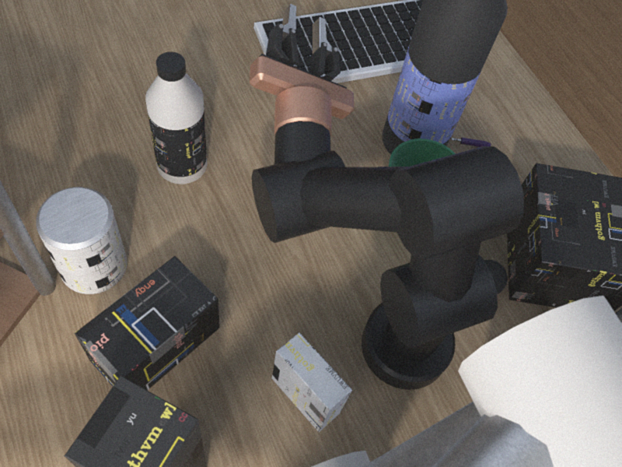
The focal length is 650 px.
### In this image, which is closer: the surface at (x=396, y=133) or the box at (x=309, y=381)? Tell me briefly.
The box at (x=309, y=381).

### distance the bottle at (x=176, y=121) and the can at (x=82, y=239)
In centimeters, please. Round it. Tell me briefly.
Estimated: 17 cm.

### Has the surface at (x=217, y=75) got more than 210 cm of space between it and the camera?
no

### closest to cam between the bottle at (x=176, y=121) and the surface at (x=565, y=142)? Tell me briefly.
The bottle at (x=176, y=121) is nearer.

